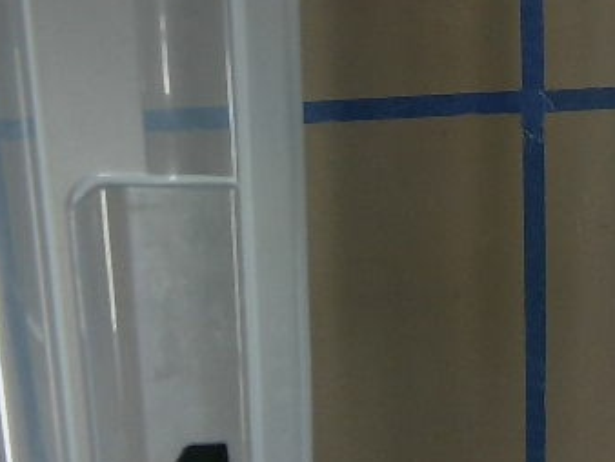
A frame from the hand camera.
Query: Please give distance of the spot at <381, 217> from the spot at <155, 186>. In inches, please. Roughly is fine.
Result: 4
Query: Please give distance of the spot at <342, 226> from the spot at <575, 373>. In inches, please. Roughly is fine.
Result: 5
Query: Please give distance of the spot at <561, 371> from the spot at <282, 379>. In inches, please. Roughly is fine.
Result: 10
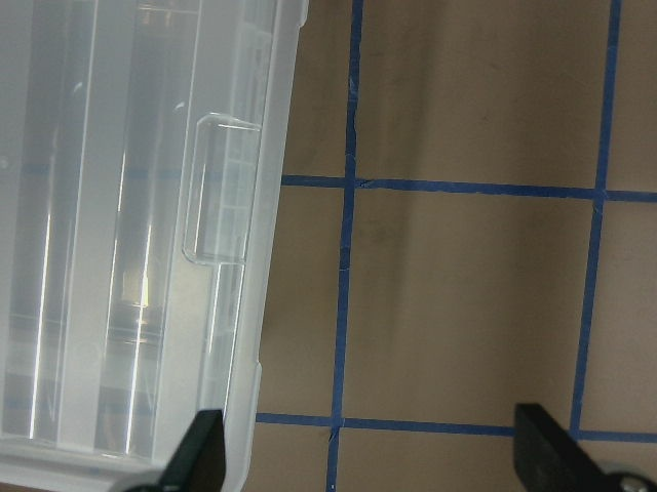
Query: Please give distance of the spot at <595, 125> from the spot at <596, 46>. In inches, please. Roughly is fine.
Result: 3
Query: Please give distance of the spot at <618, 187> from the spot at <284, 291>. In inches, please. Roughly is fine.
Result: 13
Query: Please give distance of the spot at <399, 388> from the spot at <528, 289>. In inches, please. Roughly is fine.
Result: 6
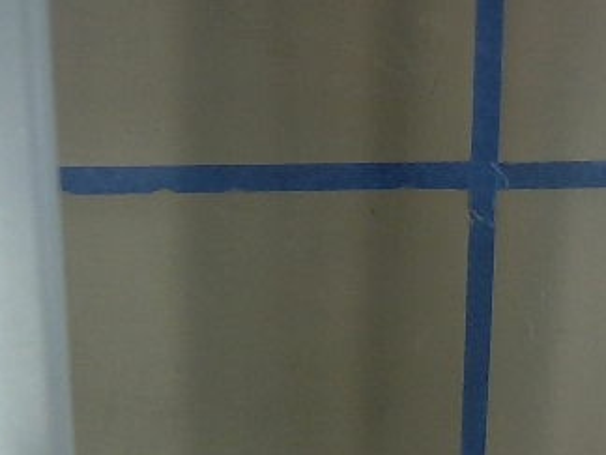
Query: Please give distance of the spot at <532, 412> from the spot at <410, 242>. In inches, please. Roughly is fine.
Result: 3
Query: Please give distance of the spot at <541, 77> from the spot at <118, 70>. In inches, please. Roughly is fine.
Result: 6
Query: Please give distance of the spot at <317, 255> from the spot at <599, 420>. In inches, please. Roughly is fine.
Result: 5
